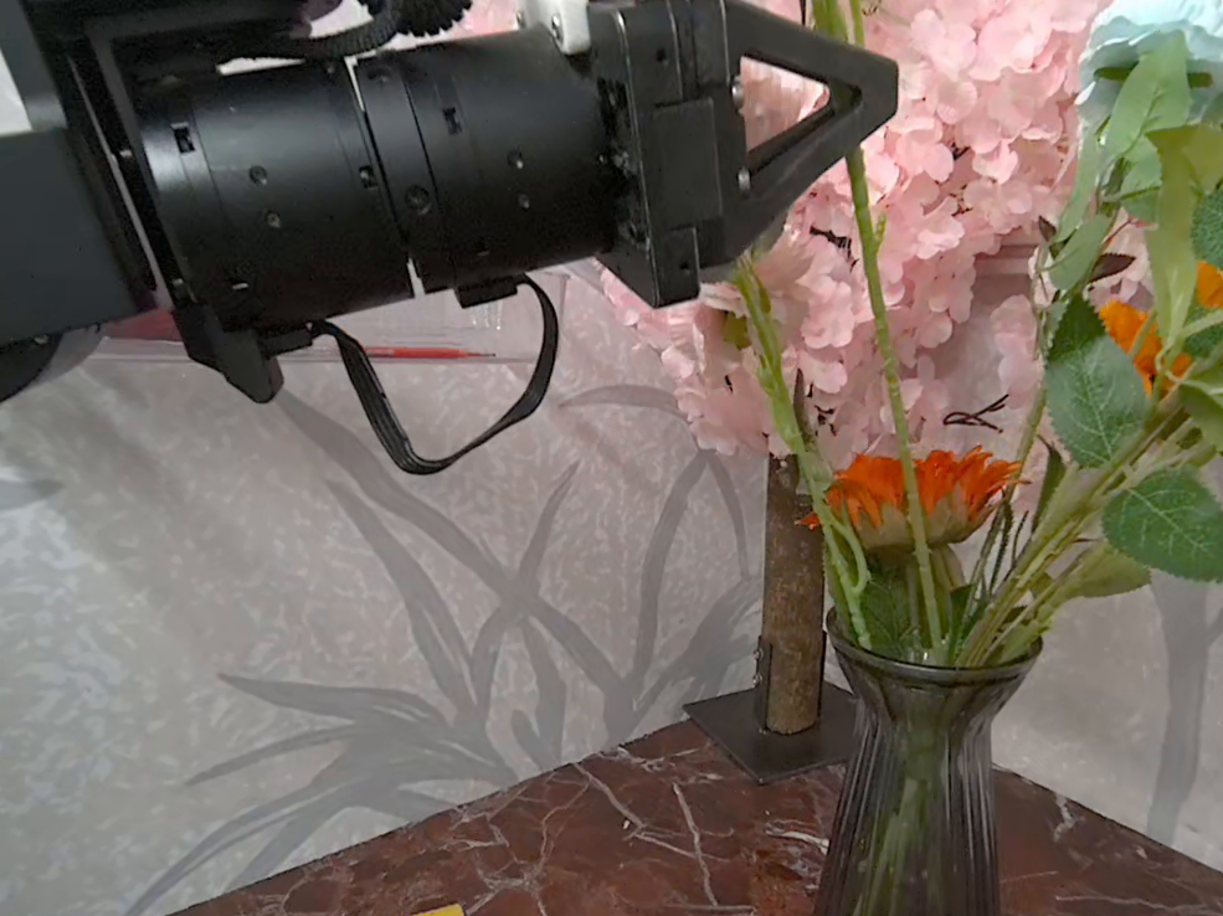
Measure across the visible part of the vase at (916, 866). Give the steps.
Physical size ≈ 8.2 cm
Edges: (827, 858), (997, 874)
Size in the image = √((997 - 827)² + (874 - 858)²) = 171 px
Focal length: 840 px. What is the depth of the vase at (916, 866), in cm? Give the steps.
Depth = focal length × physical size / size in the image = 840 × 8.2 / 171 = 40.3 cm
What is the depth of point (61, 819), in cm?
53.2
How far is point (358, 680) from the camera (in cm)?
63.6
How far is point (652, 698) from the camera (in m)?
0.820
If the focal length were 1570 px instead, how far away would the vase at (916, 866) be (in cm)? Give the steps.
Depth = focal length × physical size / size in the image = 1570 × 8.2 / 171 = 75.3 cm
